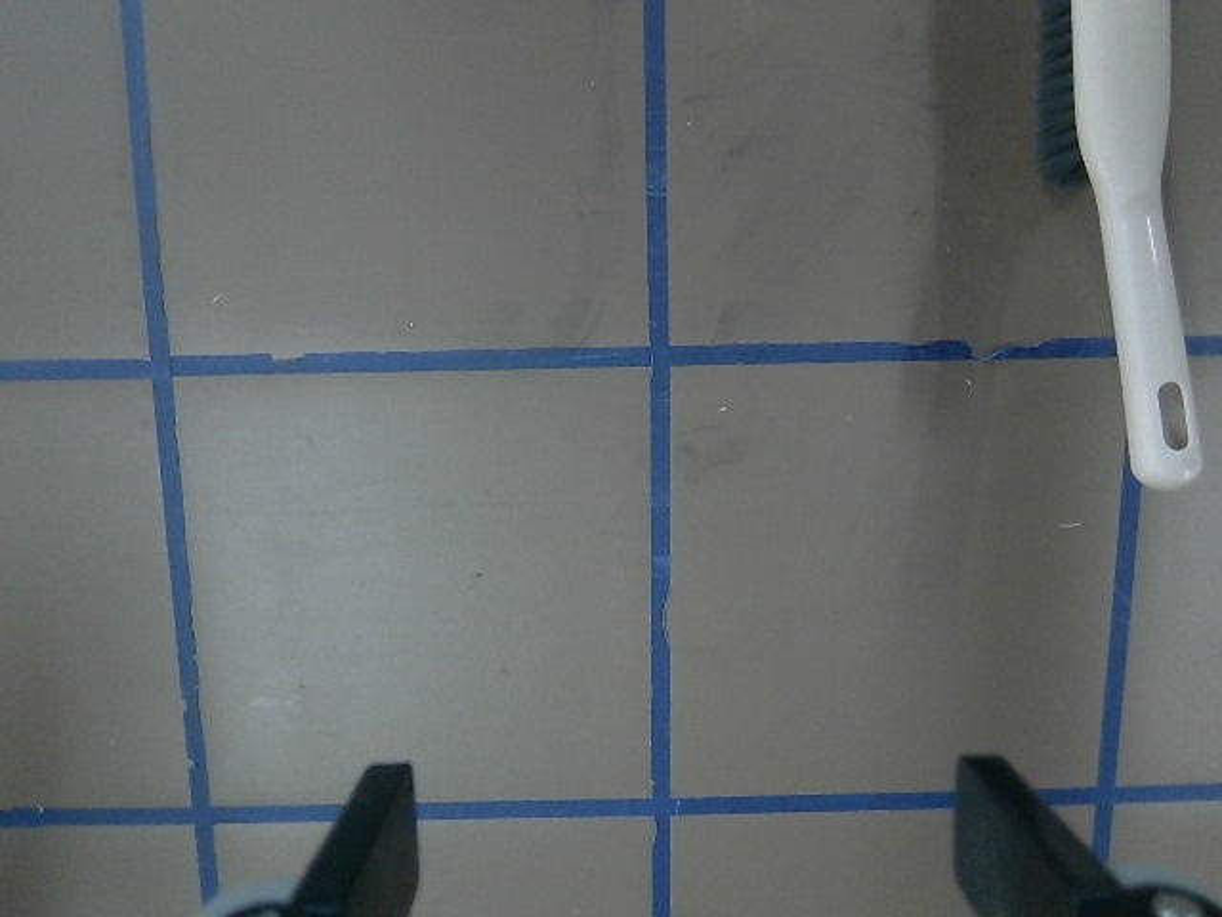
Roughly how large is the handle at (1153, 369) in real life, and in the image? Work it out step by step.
Physical size ≈ 12.3 cm
Edges: (1129, 197), (1171, 488)
Size in the image = √((1171 − 1129)² + (488 − 197)²) = 294 px
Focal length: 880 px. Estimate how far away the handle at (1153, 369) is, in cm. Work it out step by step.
Distance = focal length × physical size ÷ size in the image = 880 × 12.3 ÷ 294 = 36.8 cm
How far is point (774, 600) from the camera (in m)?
0.457
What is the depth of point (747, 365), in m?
0.437
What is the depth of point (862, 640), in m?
0.461
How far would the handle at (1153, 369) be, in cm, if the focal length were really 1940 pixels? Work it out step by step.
Distance = focal length × physical size ÷ size in the image = 1940 × 12.3 ÷ 294 = 81.2 cm
